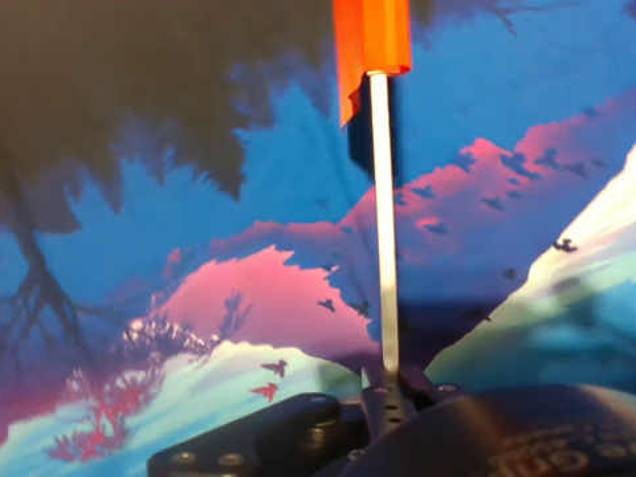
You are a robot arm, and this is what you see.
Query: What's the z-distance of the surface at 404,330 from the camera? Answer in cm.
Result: It's 44.5 centimetres away.
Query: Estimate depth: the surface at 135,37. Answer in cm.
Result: Looks like 43.0 centimetres.
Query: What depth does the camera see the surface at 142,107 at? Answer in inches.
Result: Looks like 17.1 inches.
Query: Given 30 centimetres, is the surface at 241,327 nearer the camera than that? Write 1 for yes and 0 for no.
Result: 0
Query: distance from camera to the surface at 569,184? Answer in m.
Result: 0.438 metres, roughly.
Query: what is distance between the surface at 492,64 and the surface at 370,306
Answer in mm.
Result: I get 193 millimetres.
